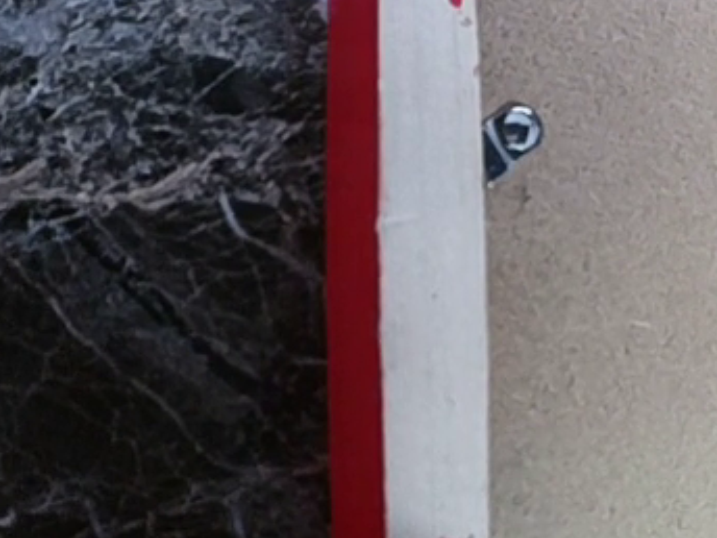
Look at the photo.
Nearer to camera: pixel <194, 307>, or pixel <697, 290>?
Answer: Of pixel <194, 307> and pixel <697, 290>, the camera is closer to pixel <194, 307>.
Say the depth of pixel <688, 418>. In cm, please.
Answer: Pixel <688, 418> lies at roughly 12.0 cm from the camera.
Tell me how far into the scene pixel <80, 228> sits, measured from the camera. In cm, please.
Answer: The estimated depth of pixel <80, 228> from the camera is 9.3 cm.
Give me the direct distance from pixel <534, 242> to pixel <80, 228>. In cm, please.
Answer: Pixel <534, 242> and pixel <80, 228> are 6.9 cm apart.
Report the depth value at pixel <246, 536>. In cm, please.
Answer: Pixel <246, 536> sits 9.9 cm from the camera.
